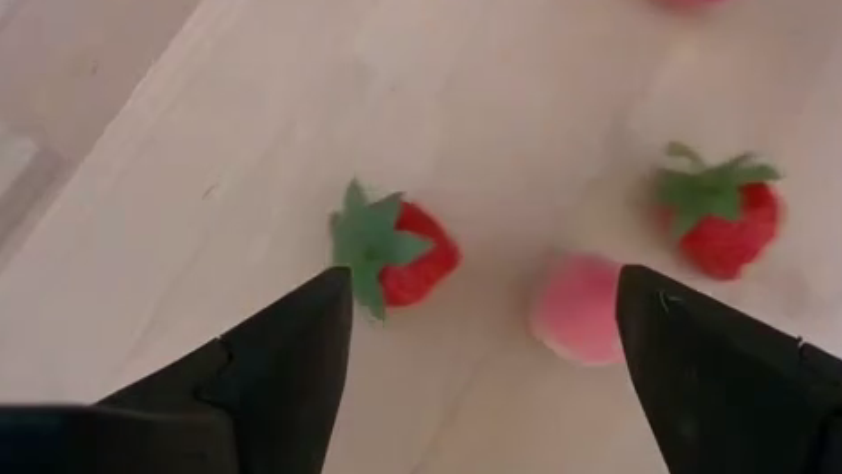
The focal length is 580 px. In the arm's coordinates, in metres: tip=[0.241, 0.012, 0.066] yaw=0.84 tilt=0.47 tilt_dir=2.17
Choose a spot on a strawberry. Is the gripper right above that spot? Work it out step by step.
Strawberry: at (397, 249)
Going straight down, the gripper lands at: (428, 277)
Offset right in the picture ≈ -0.009 m
Offset up in the picture ≈ 0.009 m
Picture right, in the arm's axes = (cos(yaw), sin(yaw)) = (cos(0.84), sin(0.84)) = (0.667, 0.745)
Picture up, in the arm's axes = (-sin(yaw), cos(yaw)) = (-0.745, 0.667)
Move = offset right × picture right + offset up × picture up = -0.009 × (0.667, 0.745) + 0.009 × (-0.745, 0.667) = (-0.013, -0.001) m
Goal = tip + move = (0.241, 0.012) + (-0.013, -0.001) = (0.228, 0.011) m
Length of the move = √((-0.013)² + (-0.001)²) = 0.013 m
Lined up (within 0.02 m)? 0.013 < 0.02, so yes
